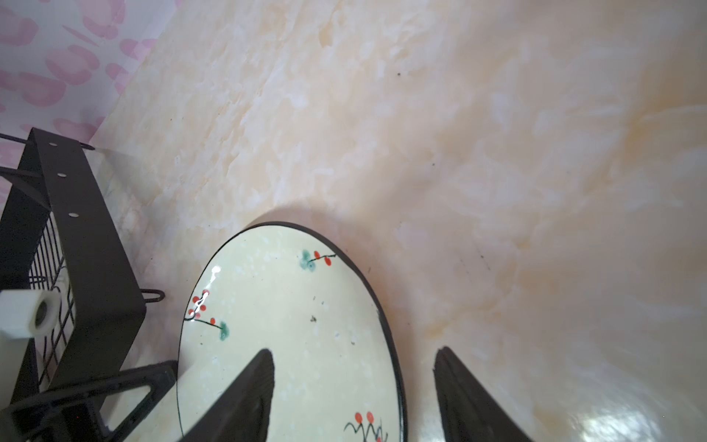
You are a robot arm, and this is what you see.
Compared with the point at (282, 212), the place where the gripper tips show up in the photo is lower.
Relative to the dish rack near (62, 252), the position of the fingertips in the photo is lower.
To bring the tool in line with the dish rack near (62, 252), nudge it left.
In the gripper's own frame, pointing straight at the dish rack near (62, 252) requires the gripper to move down.
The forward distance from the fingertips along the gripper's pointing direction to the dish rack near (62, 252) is 14.3 centimeters.
